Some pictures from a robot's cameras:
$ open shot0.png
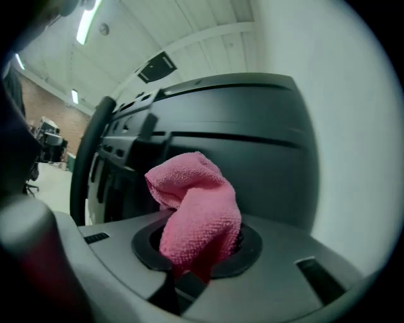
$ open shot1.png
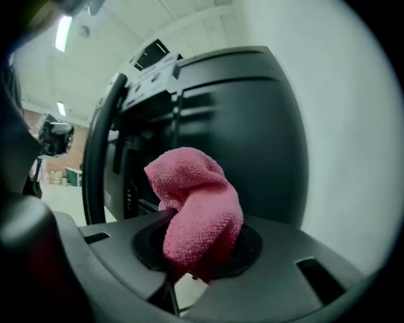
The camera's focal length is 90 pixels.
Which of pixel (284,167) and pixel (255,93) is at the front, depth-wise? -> pixel (284,167)
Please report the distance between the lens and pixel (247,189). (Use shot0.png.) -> 4.5 inches
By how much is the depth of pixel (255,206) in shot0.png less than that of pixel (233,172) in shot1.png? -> 2.7 inches
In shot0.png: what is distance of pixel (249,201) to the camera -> 4.3 inches
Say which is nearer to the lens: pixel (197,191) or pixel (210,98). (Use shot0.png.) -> pixel (197,191)
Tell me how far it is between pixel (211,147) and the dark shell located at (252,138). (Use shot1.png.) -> 3.2 inches
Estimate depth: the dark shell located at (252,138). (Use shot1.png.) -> 6.4 inches
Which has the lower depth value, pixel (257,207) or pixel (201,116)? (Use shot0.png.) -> pixel (257,207)
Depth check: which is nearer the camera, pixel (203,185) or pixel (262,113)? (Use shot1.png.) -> pixel (203,185)
